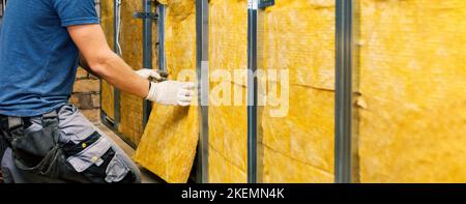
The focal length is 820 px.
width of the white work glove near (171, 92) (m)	0.10
